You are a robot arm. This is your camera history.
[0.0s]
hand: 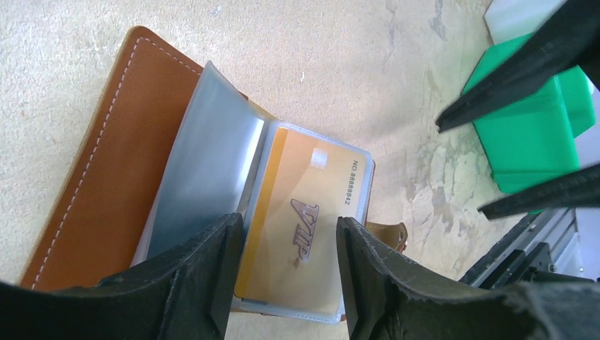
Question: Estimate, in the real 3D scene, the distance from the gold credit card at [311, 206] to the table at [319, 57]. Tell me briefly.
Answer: approx 10.1 cm

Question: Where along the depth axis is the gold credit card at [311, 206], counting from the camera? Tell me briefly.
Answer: 15.8 cm.

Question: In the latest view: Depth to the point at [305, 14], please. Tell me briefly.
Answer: I'd say 19.3 cm.

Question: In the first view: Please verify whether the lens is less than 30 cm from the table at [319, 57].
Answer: yes

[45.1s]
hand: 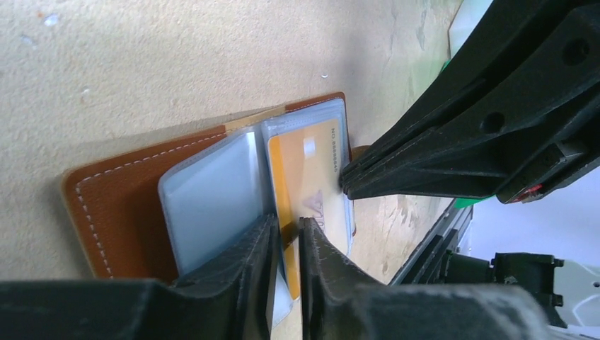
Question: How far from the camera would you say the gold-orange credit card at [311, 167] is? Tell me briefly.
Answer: 15.7 cm or so.

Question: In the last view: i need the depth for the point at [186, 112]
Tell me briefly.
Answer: It's 11.5 cm away.

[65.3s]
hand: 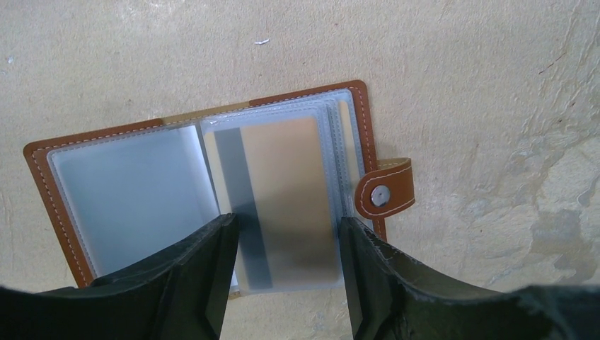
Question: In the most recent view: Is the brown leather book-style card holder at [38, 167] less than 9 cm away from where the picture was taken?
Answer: no

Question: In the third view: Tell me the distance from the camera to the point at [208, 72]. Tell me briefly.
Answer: It's about 15.3 cm away.

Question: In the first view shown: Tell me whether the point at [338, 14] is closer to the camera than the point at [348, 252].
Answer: no

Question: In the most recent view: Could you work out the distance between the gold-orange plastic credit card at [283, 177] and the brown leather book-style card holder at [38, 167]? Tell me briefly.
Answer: The distance is about 13.9 cm.

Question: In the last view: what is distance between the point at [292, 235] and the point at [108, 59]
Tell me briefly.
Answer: I'd say 13.0 cm.

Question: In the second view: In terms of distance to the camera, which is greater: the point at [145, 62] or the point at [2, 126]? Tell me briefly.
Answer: the point at [145, 62]

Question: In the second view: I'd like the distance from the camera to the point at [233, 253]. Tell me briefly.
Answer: It's 9.3 cm away.

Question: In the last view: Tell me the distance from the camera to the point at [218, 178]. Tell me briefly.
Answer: I'd say 15.2 cm.

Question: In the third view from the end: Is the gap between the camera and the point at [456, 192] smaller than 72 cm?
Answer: yes

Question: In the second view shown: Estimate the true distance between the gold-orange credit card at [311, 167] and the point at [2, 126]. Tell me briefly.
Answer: ~11.4 cm

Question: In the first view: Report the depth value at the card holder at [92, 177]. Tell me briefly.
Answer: 11.3 cm or so.

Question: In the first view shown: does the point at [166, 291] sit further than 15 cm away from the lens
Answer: no

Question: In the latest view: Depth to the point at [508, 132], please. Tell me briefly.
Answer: Estimated at 15.1 cm.

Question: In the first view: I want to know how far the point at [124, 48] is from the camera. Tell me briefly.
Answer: Somewhere near 12.1 cm.

